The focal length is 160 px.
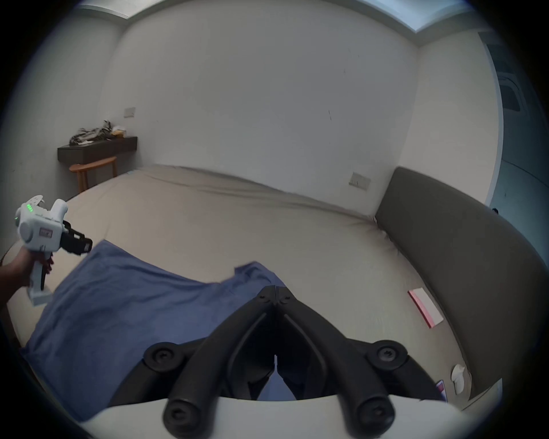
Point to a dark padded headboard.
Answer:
(460, 252)

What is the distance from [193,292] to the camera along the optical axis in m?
0.338

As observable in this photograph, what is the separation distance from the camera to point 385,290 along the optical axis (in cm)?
49.5

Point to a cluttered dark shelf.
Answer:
(95, 149)

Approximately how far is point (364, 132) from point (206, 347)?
135.5cm

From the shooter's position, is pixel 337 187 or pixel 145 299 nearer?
pixel 145 299

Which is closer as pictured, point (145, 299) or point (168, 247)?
point (145, 299)

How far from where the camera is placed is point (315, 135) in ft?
3.368

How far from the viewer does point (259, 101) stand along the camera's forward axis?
0.939 metres

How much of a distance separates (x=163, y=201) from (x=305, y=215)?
75.6 cm

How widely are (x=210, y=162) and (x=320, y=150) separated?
83.0cm

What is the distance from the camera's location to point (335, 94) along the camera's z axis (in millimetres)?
869

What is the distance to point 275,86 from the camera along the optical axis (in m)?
0.878

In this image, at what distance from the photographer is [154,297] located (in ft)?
0.934

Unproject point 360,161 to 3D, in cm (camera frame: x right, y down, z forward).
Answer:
(65.3, -44.7, 107.9)

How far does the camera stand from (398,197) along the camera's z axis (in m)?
0.954

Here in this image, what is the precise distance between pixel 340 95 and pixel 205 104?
38.74 inches

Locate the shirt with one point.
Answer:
[133,297]

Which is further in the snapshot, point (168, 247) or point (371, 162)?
point (371, 162)

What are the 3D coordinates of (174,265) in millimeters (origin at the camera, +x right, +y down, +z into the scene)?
(-278, 128, 388)
